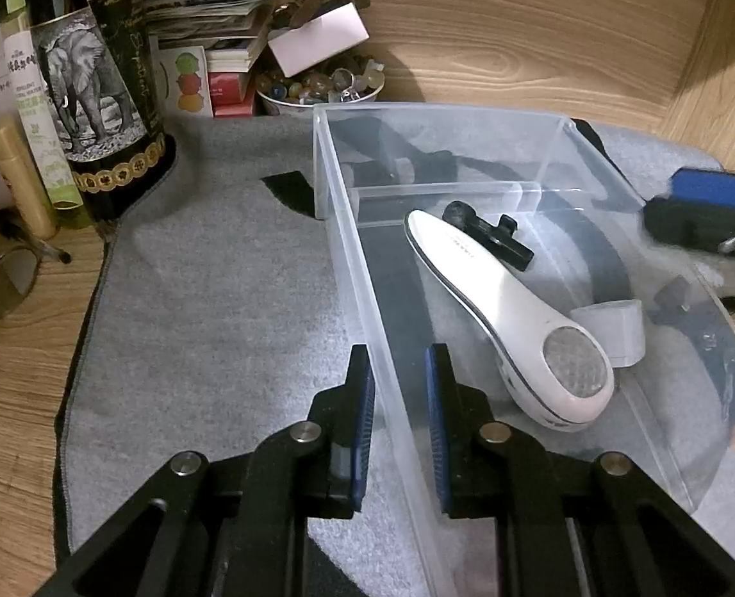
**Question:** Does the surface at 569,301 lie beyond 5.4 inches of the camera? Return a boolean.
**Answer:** True

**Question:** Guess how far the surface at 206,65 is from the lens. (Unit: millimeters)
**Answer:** 217 millimeters

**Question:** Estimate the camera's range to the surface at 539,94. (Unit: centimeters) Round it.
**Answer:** 37 centimeters

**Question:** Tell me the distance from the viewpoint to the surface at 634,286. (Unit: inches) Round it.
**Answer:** 7 inches

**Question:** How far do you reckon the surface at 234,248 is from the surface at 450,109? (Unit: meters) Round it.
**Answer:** 0.15 meters

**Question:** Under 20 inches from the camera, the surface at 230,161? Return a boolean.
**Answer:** True

